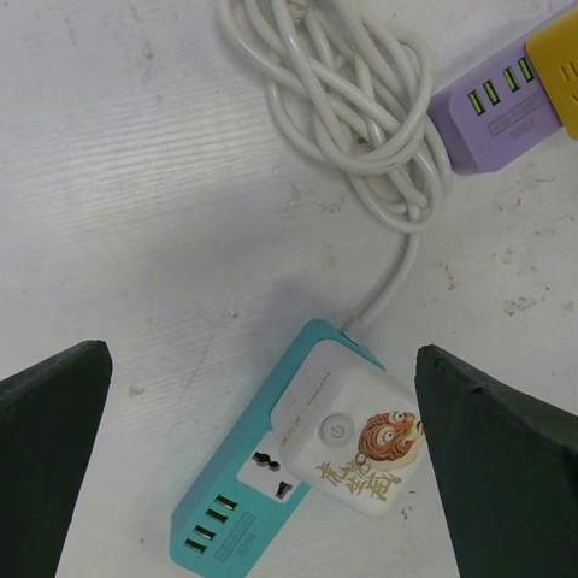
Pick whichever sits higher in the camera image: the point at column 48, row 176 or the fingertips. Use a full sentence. In the camera image, the point at column 48, row 176 appears higher than the fingertips.
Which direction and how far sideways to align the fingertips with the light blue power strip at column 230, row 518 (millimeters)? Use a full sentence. With respect to the gripper tips, the lateral displacement of the light blue power strip at column 230, row 518 is 22 millimeters to the left.
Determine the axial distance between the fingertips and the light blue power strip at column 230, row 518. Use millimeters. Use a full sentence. Measured along the approach axis, the fingertips are short of the light blue power strip at column 230, row 518 by 6 millimeters.
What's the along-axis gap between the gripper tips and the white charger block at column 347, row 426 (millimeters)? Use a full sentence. Looking down the gripper's axis, the fingertips are behind the white charger block at column 347, row 426 by 17 millimeters.
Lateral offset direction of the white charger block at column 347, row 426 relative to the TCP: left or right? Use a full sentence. Relative to the end effector, the white charger block at column 347, row 426 falls on the right.
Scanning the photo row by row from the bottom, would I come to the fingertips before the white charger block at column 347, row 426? No.
